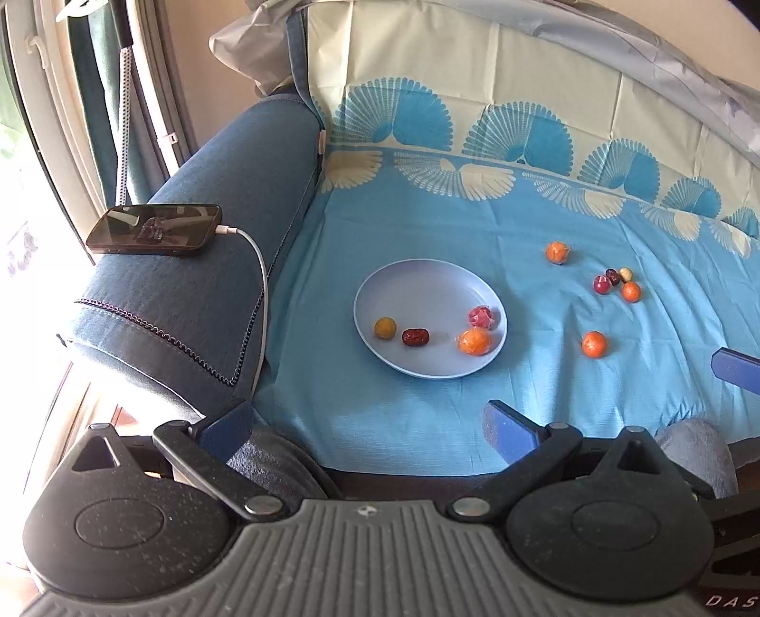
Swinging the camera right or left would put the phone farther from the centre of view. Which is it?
Right
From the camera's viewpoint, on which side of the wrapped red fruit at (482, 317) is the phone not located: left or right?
Right
